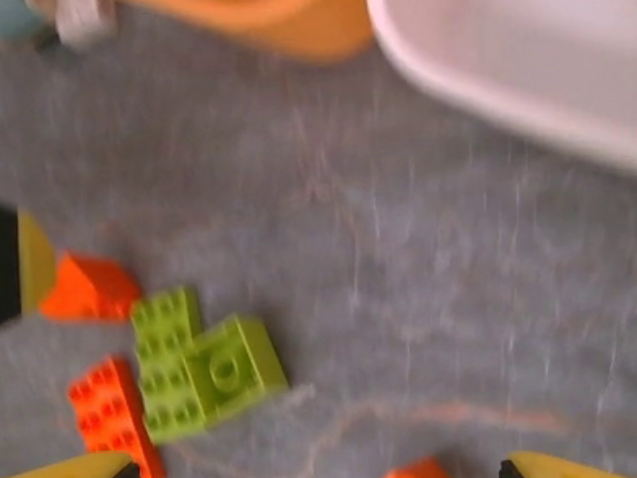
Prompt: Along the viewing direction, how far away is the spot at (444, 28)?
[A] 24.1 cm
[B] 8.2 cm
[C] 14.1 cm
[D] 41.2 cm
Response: A

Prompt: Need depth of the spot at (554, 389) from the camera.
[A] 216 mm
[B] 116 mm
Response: A

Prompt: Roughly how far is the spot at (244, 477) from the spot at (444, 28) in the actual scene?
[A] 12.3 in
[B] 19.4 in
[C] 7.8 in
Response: C

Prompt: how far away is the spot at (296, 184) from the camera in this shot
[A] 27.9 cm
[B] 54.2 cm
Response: A

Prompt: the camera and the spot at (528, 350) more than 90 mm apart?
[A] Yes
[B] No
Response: A

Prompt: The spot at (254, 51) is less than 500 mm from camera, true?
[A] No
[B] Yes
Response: B

